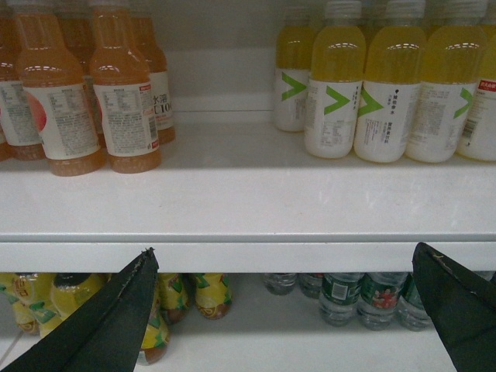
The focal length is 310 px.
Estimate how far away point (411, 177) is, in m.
0.374
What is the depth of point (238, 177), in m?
0.382
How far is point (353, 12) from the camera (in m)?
0.350
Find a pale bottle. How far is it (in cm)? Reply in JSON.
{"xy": [338, 56], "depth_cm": 36.2}
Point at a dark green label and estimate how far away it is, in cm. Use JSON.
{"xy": [339, 292], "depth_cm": 49.5}
